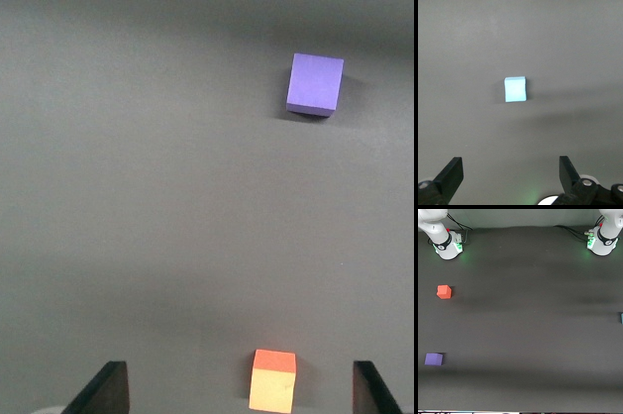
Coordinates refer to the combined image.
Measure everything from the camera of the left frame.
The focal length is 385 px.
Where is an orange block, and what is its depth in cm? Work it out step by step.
Position in the image: (274, 380)
Edges: (269, 411), (276, 351)
Apparent size = √((276 - 269)² + (411 - 351)²) = 60 px
True size ≈ 8.4 cm
Distance = focal length · true size / apparent size = 385 · 8.4 / 60 = 53.9 cm
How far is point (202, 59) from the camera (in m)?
0.529
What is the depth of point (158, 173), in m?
0.558
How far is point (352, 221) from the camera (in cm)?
54.8
